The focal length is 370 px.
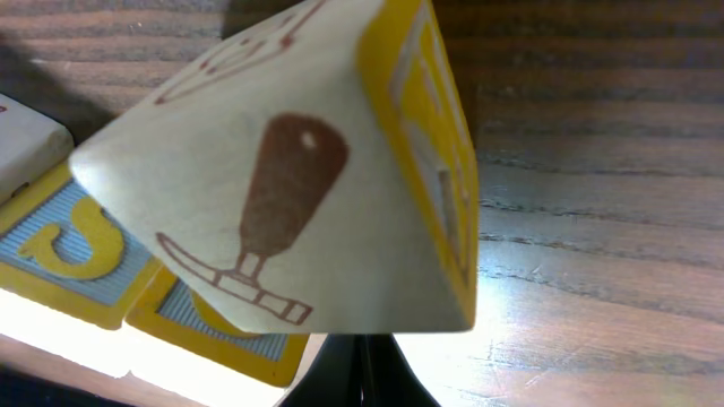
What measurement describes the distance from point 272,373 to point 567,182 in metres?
0.06

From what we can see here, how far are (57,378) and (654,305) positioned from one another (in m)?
0.35

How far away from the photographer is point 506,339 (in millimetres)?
88

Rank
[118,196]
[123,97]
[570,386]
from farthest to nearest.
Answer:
[570,386], [123,97], [118,196]

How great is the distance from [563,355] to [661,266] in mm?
36

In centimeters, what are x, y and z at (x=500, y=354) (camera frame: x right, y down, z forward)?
(3.6, 3.9, 9.3)

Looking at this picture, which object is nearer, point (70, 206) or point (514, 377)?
point (70, 206)

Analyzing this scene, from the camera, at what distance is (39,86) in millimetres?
67

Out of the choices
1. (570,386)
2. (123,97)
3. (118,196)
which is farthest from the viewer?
(570,386)

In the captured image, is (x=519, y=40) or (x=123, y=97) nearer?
(x=519, y=40)

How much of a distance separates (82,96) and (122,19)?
0.02 meters

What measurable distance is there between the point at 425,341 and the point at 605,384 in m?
0.04

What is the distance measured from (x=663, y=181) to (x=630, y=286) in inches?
0.97

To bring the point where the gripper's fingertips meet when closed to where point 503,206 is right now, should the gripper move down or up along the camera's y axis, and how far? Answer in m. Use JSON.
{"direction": "up", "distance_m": 0.034}

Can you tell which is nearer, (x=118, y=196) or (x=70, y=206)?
(x=118, y=196)

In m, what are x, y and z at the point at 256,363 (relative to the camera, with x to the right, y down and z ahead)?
(-0.020, 0.031, 0.070)

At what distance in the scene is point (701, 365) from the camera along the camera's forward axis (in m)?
0.08

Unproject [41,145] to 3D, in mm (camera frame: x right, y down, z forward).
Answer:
(-61, -11, 69)

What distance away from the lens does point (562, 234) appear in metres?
0.06

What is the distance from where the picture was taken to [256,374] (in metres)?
0.07

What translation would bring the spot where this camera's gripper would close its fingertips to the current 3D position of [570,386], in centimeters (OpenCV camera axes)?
(5.6, 1.4, 0.1)

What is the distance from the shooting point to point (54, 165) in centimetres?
7.4

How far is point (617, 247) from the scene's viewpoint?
0.06 m

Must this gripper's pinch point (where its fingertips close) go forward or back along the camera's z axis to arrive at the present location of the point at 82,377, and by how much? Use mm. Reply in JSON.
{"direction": "forward", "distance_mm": 142}

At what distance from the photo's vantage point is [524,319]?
3.17 inches

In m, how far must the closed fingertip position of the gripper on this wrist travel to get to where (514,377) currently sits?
0.04

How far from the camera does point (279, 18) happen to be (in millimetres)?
44
